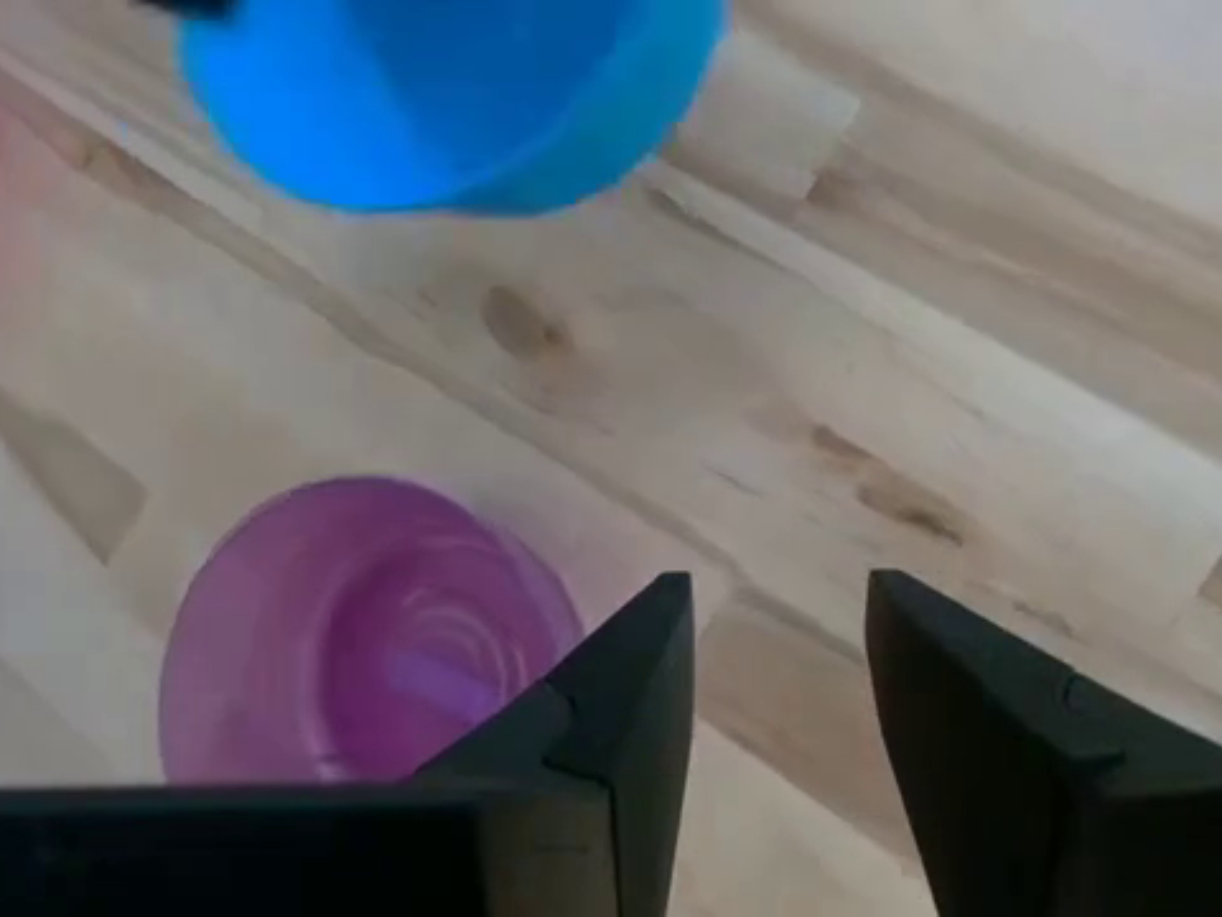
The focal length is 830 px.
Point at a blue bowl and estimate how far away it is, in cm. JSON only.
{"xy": [474, 105], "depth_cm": 18.6}
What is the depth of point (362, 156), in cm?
18.0
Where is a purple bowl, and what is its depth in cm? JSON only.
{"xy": [378, 615], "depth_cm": 26.1}
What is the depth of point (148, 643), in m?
0.282
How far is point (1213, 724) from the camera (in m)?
0.207
